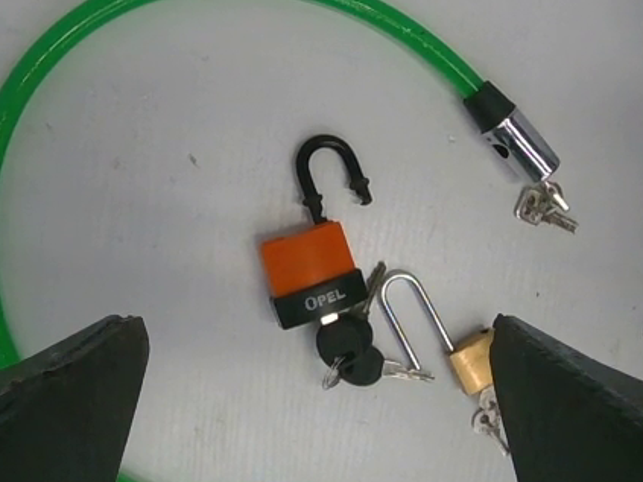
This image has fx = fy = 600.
Operator: Distance, please: fingertips to the brass padlock at (473, 359).
Robot: About 19.2 cm.
Operator: i need the depth for the orange padlock at (310, 272)
Robot: About 28.2 cm.
Operator: Where is the orange padlock at (310, 272) left-right relative to the gripper fingers, and how far?
Robot: Left by 0.3 cm.
